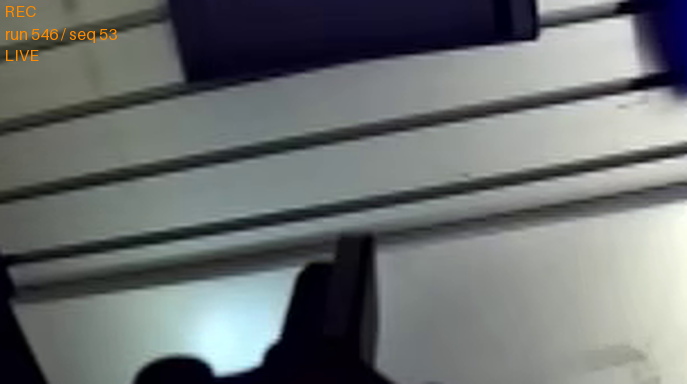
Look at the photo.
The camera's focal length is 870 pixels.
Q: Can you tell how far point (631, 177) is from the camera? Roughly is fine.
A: 54cm.
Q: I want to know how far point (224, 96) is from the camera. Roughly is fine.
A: 54cm.
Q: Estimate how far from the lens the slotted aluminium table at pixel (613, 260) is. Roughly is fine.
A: 56cm.
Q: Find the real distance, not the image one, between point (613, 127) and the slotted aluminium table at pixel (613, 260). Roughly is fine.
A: 9cm.
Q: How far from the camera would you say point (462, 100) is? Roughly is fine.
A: 53cm.
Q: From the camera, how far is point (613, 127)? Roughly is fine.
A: 53cm.
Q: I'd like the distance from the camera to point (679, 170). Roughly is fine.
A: 54cm.
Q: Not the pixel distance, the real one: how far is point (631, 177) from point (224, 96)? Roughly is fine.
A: 27cm.
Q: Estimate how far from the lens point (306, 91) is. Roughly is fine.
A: 54cm.
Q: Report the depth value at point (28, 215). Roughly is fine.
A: 60cm.
